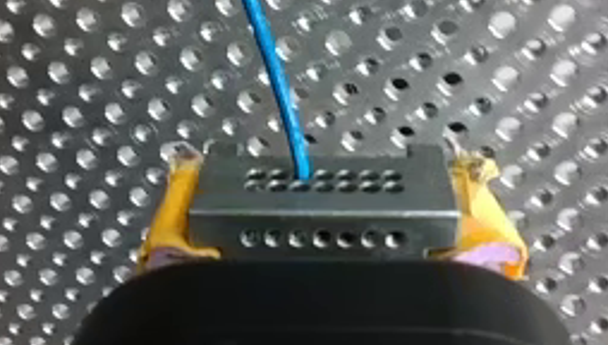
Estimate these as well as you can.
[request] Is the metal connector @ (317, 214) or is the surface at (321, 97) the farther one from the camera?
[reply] The surface at (321, 97).
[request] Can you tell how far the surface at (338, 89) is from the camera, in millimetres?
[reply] 279 mm.
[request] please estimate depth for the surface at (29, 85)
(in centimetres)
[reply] 31.0 cm.
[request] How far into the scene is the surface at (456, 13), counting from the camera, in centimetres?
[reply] 25.4 cm.
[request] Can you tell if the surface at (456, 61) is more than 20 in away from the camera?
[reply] Nope.
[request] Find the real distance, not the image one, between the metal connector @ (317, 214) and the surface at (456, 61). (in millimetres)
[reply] 166 mm.
